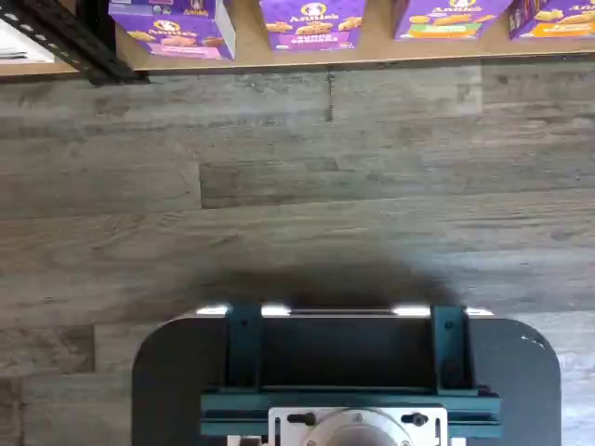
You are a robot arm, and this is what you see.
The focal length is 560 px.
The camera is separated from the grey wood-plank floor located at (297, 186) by 992 millimeters.
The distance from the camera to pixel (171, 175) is 999 millimeters.
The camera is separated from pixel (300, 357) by 666 millimeters.
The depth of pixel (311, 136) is 993 millimeters.
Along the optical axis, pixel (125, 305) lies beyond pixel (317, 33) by 159 millimeters.
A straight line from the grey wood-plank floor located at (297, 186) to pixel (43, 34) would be 452 millimeters long.
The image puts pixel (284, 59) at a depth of 929 millimeters.
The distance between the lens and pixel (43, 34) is 739 millimeters.
